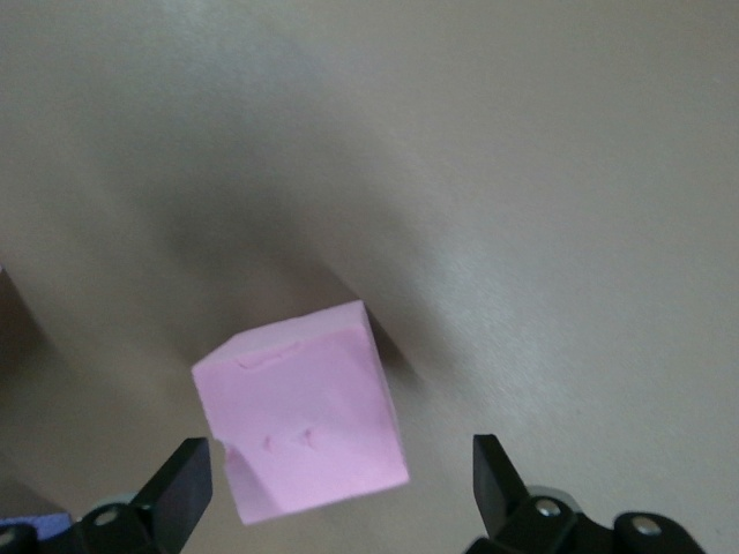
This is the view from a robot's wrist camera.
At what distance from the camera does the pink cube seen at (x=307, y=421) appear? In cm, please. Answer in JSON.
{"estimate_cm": 14.7}
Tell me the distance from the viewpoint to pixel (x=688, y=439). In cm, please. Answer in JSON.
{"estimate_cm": 21.1}
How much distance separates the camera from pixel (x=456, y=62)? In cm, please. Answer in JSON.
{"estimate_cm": 20.0}
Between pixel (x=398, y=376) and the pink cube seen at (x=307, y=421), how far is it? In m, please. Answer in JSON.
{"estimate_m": 0.073}
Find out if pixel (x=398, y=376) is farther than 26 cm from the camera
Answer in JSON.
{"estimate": false}
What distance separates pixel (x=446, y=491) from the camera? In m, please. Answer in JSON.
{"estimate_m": 0.215}
